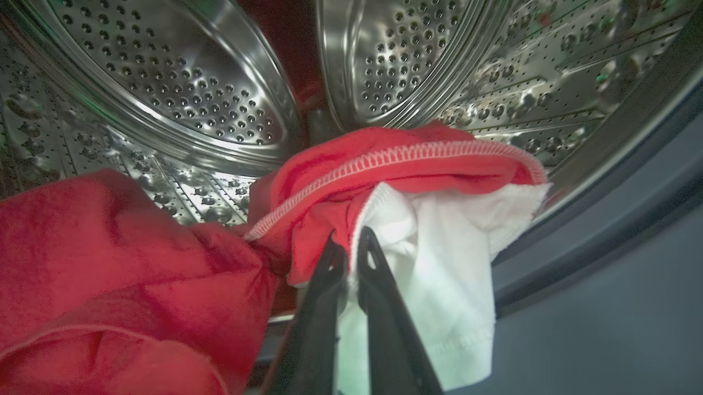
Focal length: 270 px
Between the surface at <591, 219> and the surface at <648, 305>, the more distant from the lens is the surface at <591, 219>.
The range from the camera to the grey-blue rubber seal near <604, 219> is 216 mm.
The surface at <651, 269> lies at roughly 190 mm from the camera.
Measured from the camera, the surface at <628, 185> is 204 mm away.
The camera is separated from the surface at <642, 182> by 195 mm.
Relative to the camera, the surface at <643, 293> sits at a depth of 192 mm.
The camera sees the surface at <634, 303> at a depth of 195 mm.
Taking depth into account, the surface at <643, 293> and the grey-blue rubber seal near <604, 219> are 61 mm apart.
